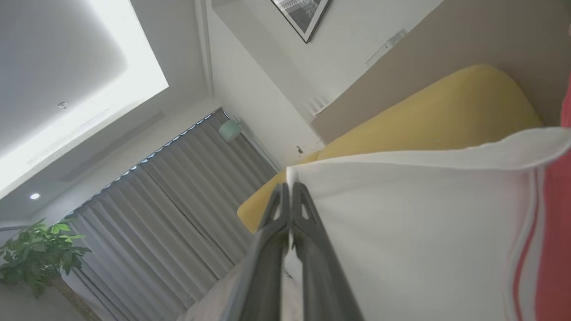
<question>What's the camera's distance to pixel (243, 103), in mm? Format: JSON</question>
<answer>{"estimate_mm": 2953}</answer>
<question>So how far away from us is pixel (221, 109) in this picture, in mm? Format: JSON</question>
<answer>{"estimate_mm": 3868}</answer>
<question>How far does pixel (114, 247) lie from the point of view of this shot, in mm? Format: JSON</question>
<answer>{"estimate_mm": 3135}</answer>
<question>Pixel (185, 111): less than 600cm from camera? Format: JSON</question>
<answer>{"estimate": true}</answer>
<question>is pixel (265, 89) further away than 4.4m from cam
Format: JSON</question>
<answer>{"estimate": false}</answer>
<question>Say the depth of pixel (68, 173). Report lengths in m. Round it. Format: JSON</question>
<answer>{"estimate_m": 2.94}</answer>
